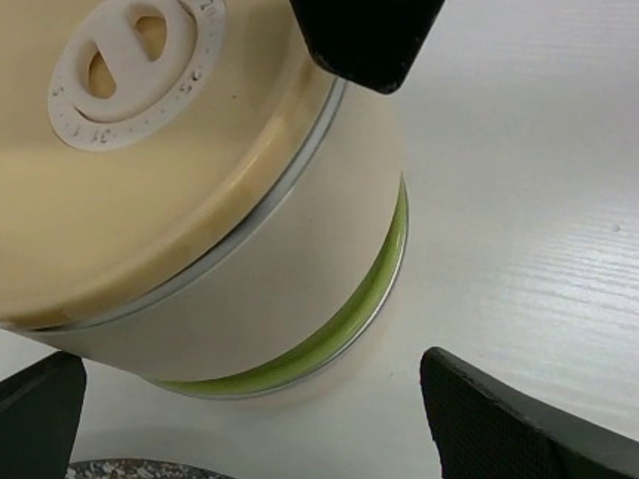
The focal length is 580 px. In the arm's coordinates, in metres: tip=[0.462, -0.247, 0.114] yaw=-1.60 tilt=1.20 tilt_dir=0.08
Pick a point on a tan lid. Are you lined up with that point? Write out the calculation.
Tan lid: at (6, 223)
Where the gripper would land if it went straight down: (247, 365)
Error right in the picture: about -0.035 m
Error up in the picture: about 0.021 m
Picture right, in the arm's axes = (cos(yaw), sin(yaw)) = (cos(-1.60), sin(-1.60)) = (-0.029, -1.000)
Picture up, in the arm's axes = (-sin(yaw), cos(yaw)) = (1.000, -0.029)
Move = error right * picture right + error up * picture up = -0.035 * (-0.029, -1.000) + 0.021 * (1.000, -0.029) = (0.022, 0.034) m
Target = tip + move = (0.462, -0.247) + (0.022, 0.034) = (0.484, -0.213) m
Distance to move = sqrt(0.022^2 + 0.034^2) = 0.040 m
Lined up (within 0.02 m)? 0.040 >= 0.02, so no
